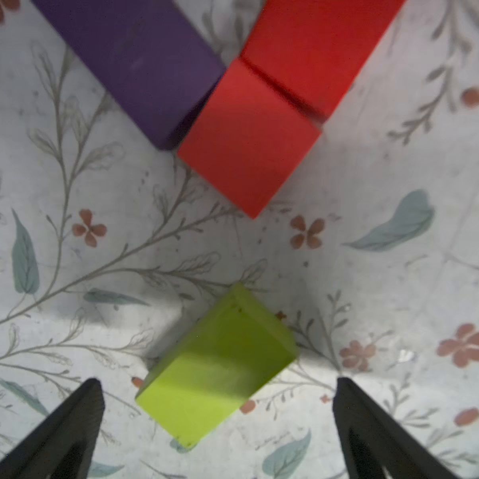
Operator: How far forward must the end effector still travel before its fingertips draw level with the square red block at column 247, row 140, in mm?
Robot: 15
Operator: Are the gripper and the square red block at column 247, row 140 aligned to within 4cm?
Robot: no
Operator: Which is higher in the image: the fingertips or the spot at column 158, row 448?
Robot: the fingertips
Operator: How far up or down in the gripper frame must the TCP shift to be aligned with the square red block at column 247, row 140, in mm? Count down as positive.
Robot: -77
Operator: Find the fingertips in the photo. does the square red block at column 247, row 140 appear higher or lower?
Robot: higher
